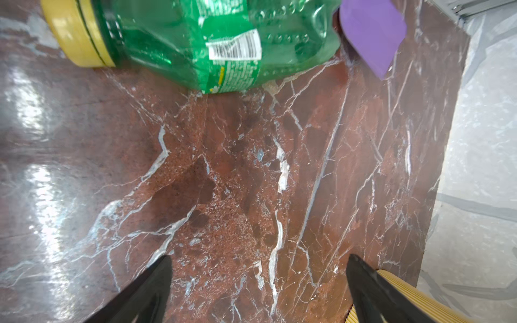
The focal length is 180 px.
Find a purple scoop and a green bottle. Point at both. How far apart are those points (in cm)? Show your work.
Purple scoop: at (374, 27), depth ≈ 19.4 cm
Green bottle: at (219, 46), depth ≈ 9.8 cm
Difference across the image ≈ 16.4 cm
Depth difference = 19.4 - 9.8 = 9.6 cm
Straight-line distance = √(difference across the image² + depth difference²) = √(16.4² + 9.6²) = 19.0 cm
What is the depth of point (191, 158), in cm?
14.1
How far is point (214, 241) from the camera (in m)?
0.163
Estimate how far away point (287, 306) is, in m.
0.230
